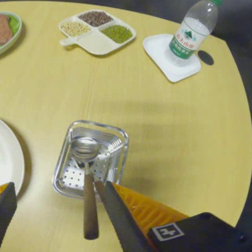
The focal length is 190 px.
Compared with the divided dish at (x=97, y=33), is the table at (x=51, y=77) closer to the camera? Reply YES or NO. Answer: YES
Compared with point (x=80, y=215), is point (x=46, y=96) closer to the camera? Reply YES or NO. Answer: NO
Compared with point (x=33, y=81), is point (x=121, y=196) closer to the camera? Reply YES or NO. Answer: YES
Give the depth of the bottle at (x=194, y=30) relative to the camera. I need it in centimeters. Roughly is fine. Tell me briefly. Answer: Its depth is about 31 centimetres.
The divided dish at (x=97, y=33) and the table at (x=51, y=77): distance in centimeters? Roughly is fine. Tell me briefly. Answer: Just about 18 centimetres.
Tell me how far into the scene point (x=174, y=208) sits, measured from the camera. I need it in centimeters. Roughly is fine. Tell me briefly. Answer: Somewhere near 33 centimetres.
